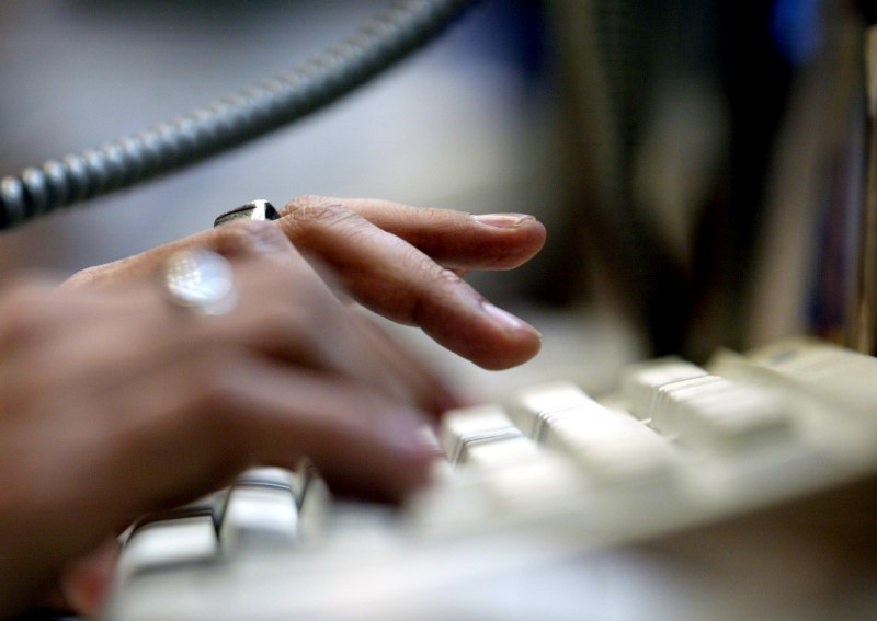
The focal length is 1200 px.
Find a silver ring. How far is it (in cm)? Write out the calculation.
Position in the image: (201, 282)
Endpoints: (167, 261), (235, 303)
Span in the image = √((235 − 167)² + (303 − 261)²) = 80 px
Physical span ≈ 1.7 cm
Depth = focal length × physical span / span in the image = 1200 × 1.7 / 80 = 25.5 cm
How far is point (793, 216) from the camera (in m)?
0.373
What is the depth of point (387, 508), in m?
0.239
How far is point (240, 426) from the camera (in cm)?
23.3
